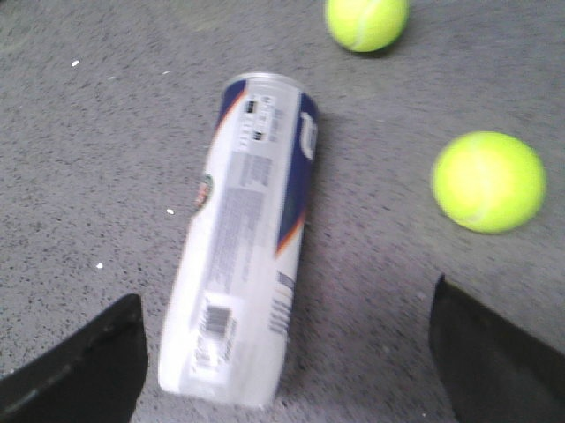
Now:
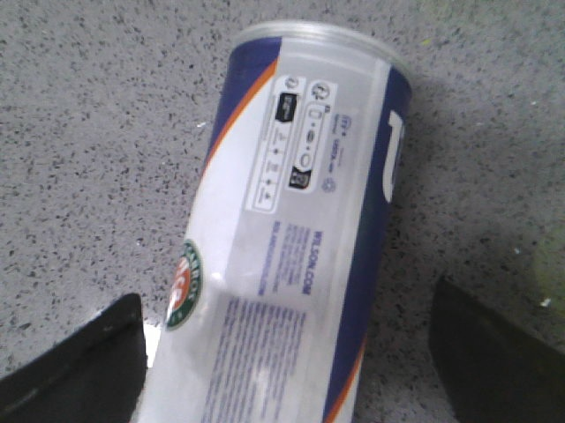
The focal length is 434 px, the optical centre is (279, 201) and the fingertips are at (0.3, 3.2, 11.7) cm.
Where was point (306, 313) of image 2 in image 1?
[265, 193]
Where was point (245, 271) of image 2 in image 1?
[234, 176]
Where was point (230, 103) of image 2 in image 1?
[224, 109]
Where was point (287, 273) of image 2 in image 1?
[254, 176]
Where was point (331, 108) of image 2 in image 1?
[273, 107]
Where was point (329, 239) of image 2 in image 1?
[275, 162]
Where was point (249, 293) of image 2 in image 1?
[236, 184]
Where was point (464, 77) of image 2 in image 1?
[355, 112]
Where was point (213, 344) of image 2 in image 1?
[218, 208]
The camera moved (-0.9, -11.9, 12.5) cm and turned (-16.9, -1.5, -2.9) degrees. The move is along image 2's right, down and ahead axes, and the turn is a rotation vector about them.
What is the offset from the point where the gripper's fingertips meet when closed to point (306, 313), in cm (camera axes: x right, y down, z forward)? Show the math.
In image 1: (265, 193)
Lens distortion: small
Corrected for the turn = (265, 193) rotated by (16.9, 1.5, 2.9) degrees = (280, 60)
Shift in y = 60 - 313 = -253 px
Pixels from centre = 60 - 201 = -141 px
Depth = (focal length * move down - pixels from centre * move ahead) / shift = (434 * (-11.9) - (-141) * 12.5) / (-253) = (-5164.6 - (-1762.5)) / (-253) = -3402.1 / (-253) = 13.4 cm
Right of the camera = (x - centre x) * depth / focal length = (306 - 279) * 13.4 / 434 = 0.8 cm
Down from the camera = (y - centre y) * depth / focal length = (313 - 201) * 13.4 / 434 = 3.5 cm
Offset = (right, down, depth) - fingertips = (0.8, 3.5, 13.4) - (0.3, 3.2, 11.7) = (0.5, 0.3, 1.7) cm
Between the fingers? no
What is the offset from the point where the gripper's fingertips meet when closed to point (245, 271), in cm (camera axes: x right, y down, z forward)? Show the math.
In image 1: (234, 176)
Lens distortion: small
Corrected for the turn = (234, 176) rotated by (16.9, 1.5, 2.9) degrees = (248, 39)
Shift in y = 39 - 271 = -232 px
Pixels from centre = 39 - 201 = -162 px
Depth = (focal length * move down - pixels from centre * move ahead) / shift = (434 * (-11.9) - (-162) * 12.5) / (-232) = (-5164.6 - (-2025)) / (-232) = -3139.6 / (-232) = 13.5 cm
Right of the camera = (x - centre x) * depth / focal length = (245 - 279) * 13.5 / 434 = -1.1 cm
Down from the camera = (y - centre y) * depth / focal length = (271 - 201) * 13.5 / 434 = 2.2 cm
Offset = (right, down, depth) - fingertips = (-1.1, 2.2, 13.5) - (0.3, 3.2, 11.7) = (-1.4, -1.0, 1.8) cm
Between the fingers? no
